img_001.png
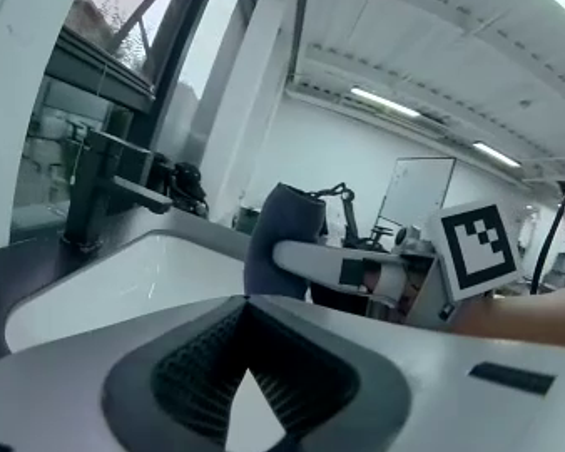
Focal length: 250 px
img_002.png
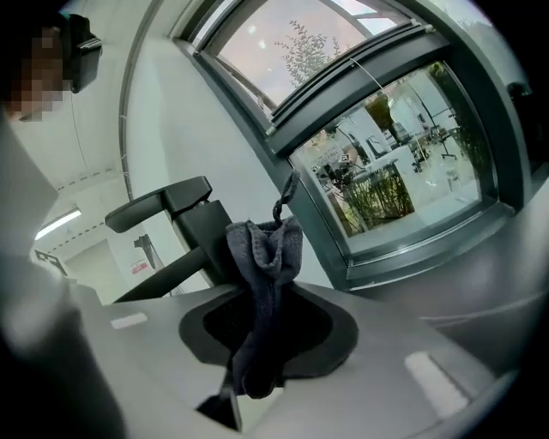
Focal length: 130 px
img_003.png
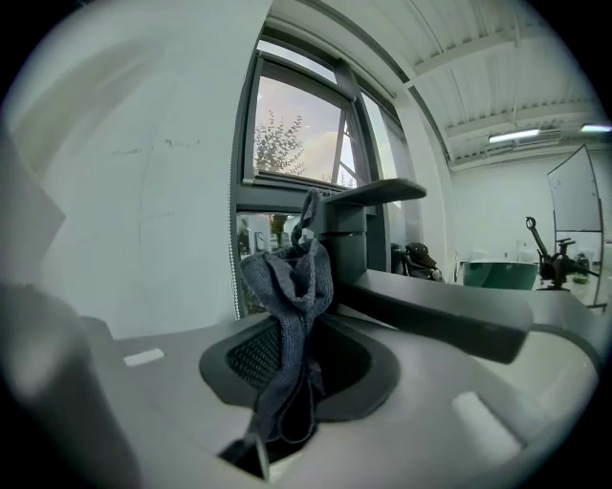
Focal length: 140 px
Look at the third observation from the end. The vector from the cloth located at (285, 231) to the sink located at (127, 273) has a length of 29.4 cm.
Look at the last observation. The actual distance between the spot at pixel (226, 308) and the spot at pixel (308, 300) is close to 11.5 cm.
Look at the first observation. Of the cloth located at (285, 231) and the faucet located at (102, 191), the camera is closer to the cloth.
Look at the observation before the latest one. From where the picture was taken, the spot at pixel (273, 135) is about 39.2 cm away.
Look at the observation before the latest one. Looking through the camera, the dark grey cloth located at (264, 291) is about 9.1 cm away.
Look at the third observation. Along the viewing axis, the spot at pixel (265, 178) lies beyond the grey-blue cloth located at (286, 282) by 35.7 cm.
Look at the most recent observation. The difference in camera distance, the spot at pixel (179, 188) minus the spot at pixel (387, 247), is -64.5 cm.
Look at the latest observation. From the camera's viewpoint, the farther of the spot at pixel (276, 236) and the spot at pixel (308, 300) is the spot at pixel (276, 236).
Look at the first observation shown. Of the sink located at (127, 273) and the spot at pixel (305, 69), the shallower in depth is the sink located at (127, 273).
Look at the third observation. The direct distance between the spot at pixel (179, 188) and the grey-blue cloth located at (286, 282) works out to 14.8 cm.
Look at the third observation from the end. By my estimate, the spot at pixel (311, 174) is 448.0 cm from the camera.
